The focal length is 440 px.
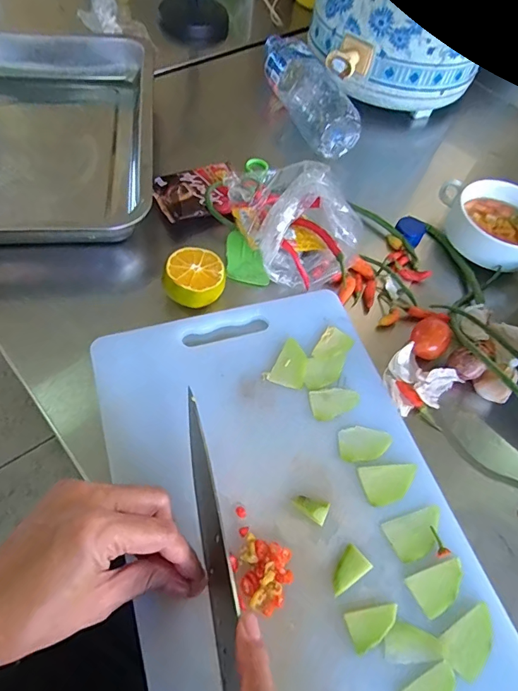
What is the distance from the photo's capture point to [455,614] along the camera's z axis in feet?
0.942

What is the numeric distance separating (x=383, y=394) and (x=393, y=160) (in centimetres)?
46.5

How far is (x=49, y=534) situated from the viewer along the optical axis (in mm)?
226

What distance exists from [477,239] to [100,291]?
16.41 inches

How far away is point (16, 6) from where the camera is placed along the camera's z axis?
4.254 feet

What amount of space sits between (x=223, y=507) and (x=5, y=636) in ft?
0.459

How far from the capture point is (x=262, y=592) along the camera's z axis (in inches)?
11.00

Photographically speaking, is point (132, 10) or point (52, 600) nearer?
point (52, 600)

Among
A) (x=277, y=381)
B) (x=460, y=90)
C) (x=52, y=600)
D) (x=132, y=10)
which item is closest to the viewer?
(x=52, y=600)

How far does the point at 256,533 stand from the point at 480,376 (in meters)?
0.234

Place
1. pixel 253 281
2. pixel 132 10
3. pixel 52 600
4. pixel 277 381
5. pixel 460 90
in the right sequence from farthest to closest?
pixel 132 10
pixel 460 90
pixel 253 281
pixel 277 381
pixel 52 600

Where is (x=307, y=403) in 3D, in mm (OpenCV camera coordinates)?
(39, 48, 357)

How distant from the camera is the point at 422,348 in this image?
0.393m

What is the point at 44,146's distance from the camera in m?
0.513

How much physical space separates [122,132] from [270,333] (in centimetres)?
34.0

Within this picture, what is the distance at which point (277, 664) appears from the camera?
0.864 feet

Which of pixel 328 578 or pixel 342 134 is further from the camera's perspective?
pixel 342 134

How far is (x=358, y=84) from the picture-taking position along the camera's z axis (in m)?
0.588

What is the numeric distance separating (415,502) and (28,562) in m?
0.254

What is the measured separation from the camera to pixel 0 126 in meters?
0.523

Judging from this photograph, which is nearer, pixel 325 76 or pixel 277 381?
pixel 277 381

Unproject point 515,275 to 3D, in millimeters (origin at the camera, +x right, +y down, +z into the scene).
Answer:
(291, -80, 497)

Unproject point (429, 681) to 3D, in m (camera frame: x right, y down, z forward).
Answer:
(0.105, 0.206, 0.268)
